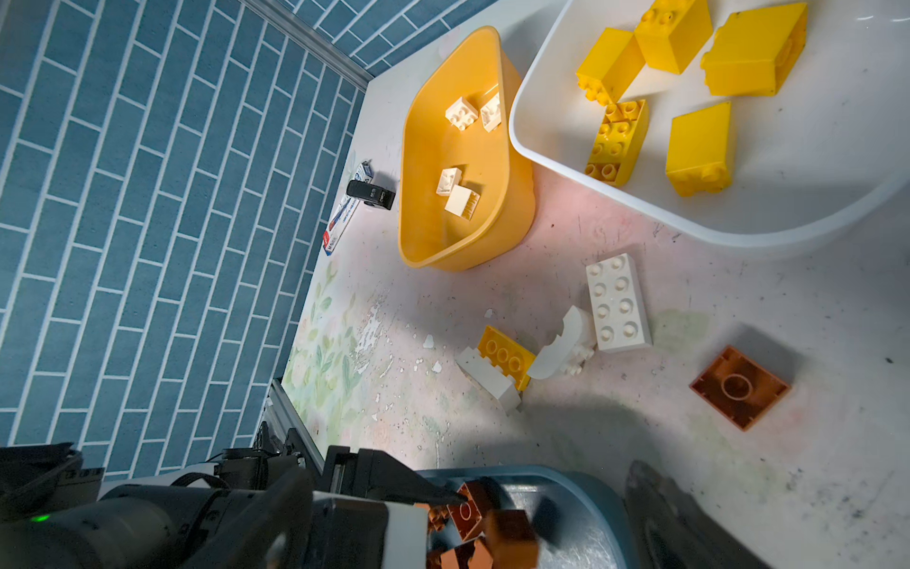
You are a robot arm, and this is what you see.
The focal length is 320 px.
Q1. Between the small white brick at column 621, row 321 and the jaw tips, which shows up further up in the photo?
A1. In the photo, the small white brick at column 621, row 321 appears further up.

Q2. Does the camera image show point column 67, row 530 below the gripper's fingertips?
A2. Yes.

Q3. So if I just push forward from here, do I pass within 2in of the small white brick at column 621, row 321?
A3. No.

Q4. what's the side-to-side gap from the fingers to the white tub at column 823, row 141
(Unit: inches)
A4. The left/right displacement of the white tub at column 823, row 141 relative to the tool tip is 8.4in to the right.

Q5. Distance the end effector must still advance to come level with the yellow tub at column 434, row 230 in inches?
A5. The remaining forward travel before the fingers are even with the yellow tub at column 434, row 230 is 13.6in.

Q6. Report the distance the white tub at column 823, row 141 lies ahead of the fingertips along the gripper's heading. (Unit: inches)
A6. The along-axis distance from the fingertips to the white tub at column 823, row 141 works out to 5.6in.

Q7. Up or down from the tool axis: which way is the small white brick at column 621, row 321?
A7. To aim directly at the small white brick at column 621, row 321, the end effector must shift, in its own frame, down.

